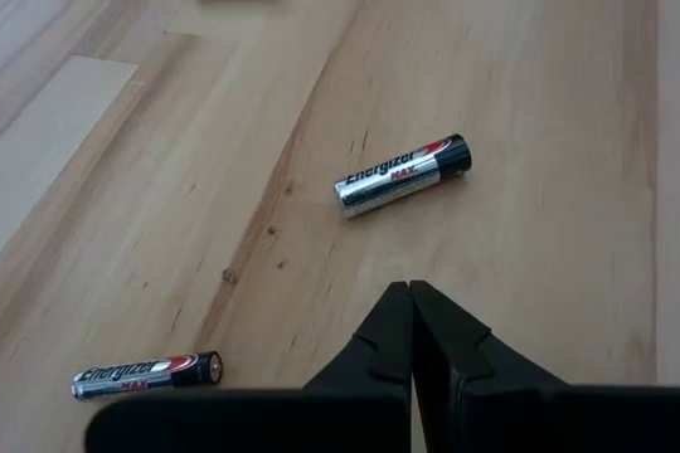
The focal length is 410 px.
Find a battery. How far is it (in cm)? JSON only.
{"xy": [440, 161], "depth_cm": 14.4}
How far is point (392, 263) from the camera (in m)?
0.141
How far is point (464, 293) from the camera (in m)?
0.133
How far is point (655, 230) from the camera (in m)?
0.137
